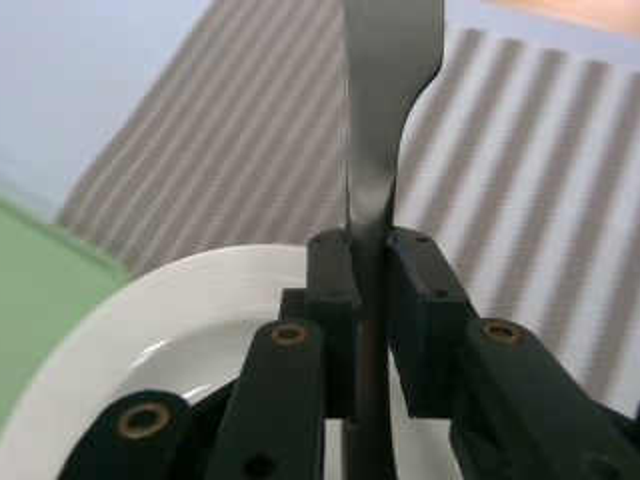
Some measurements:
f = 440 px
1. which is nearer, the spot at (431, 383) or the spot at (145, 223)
The spot at (431, 383)
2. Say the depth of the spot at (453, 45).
0.246 metres
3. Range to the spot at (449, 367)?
0.074 metres
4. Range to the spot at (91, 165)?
0.259 metres
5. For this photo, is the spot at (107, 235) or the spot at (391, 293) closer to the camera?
The spot at (391, 293)
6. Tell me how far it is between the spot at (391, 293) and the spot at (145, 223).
0.184 metres
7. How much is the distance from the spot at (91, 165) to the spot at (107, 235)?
0.050 metres
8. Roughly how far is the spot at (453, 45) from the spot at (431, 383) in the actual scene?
0.227 metres
